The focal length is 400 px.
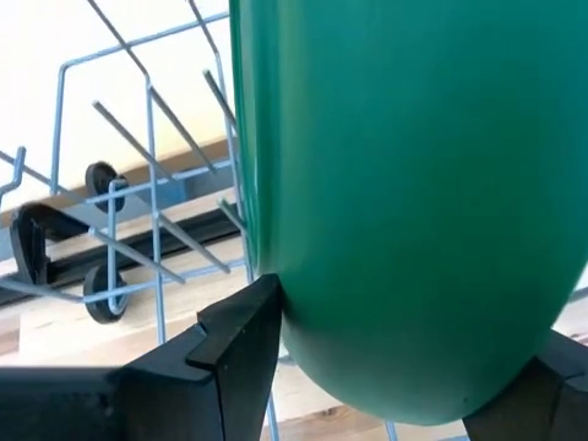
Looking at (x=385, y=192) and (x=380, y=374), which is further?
(x=380, y=374)

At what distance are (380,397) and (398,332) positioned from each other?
25 millimetres

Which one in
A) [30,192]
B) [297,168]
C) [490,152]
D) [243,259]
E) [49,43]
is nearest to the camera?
[490,152]

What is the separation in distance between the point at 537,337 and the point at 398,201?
0.034 metres

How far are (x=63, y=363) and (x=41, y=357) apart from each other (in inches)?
0.83

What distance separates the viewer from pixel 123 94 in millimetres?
393

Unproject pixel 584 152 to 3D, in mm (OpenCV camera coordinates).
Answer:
(37, -9, 49)

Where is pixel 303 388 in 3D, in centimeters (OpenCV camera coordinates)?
(0.6, 11.3, 26.3)

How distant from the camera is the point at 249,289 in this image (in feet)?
0.307

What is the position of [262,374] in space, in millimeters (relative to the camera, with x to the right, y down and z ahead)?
(-7, 33, 84)

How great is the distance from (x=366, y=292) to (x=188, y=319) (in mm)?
248

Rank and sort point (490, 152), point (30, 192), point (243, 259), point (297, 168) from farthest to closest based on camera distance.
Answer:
point (30, 192) > point (243, 259) > point (297, 168) > point (490, 152)

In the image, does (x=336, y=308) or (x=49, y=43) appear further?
(x=49, y=43)

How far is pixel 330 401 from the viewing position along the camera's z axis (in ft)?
0.842

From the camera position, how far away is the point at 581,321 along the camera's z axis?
9.59 inches

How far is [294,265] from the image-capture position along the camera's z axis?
88 millimetres

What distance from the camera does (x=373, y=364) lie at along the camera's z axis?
0.085 metres

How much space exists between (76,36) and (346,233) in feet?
1.607

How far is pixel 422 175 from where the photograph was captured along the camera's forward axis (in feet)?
0.191

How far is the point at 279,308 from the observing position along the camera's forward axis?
9.8cm

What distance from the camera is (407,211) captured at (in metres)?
0.062

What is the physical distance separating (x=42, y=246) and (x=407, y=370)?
12.89 inches

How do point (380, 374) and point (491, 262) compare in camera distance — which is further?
point (380, 374)
